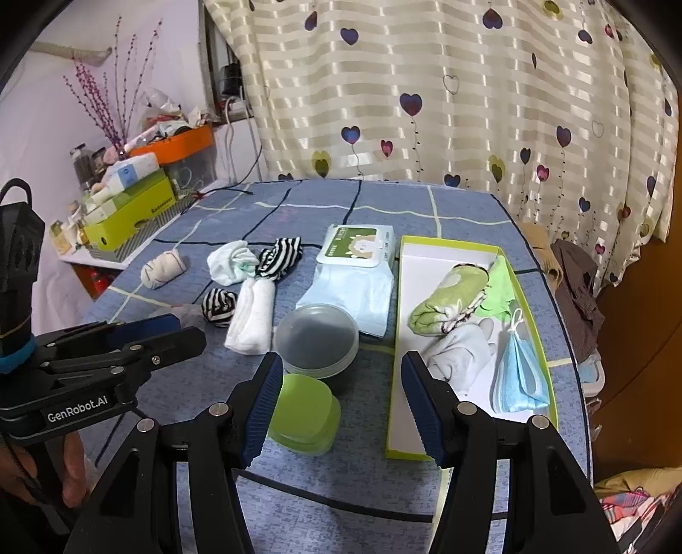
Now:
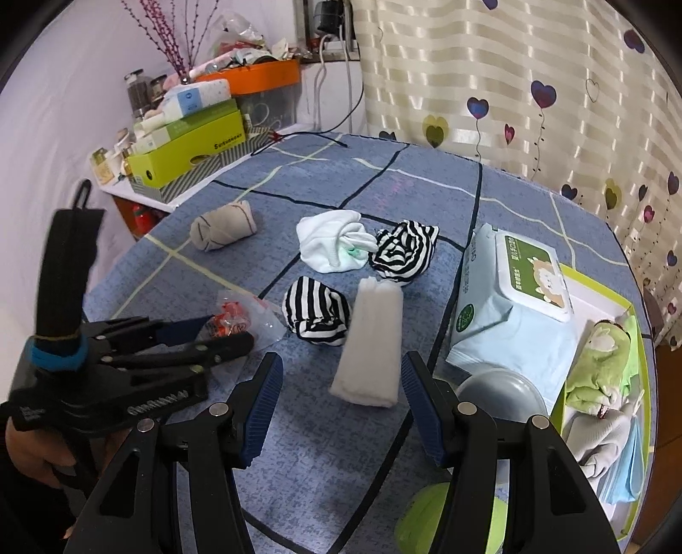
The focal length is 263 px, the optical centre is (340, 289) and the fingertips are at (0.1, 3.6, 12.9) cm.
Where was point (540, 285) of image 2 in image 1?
[352, 249]
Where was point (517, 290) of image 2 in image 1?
[328, 256]
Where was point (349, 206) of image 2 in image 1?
[247, 238]
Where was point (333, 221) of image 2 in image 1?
[227, 249]
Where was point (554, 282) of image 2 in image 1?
[370, 245]
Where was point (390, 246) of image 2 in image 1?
[267, 258]
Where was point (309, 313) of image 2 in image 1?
[212, 306]
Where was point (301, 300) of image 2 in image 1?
[209, 300]
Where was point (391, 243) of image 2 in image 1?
[269, 256]
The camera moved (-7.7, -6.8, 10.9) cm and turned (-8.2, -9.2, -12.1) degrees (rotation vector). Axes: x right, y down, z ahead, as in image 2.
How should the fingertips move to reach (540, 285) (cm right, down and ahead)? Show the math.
Same point in image 1: (352, 249)
Lens distortion: too large to triangulate
Depth ≈ 14.9 cm
Right of the camera ≈ 14.5 cm
Down from the camera ≈ -0.3 cm
From the fingertips = (right, down, depth) − fingertips = (14.5, -0.3, 14.9) − (0.1, 3.6, 12.9) = (14.4, -3.9, 2.0) cm
Between the fingers? no
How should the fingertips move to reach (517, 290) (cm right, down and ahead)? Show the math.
Same point in image 1: (328, 256)
Lens distortion: too large to triangulate
Depth ≈ 14.6 cm
Right of the camera ≈ 11.8 cm
Down from the camera ≈ 0.0 cm
From the fingertips = (right, down, depth) − fingertips = (11.8, 0.0, 14.6) − (0.1, 3.6, 12.9) = (11.7, -3.6, 1.7) cm
Between the fingers? no
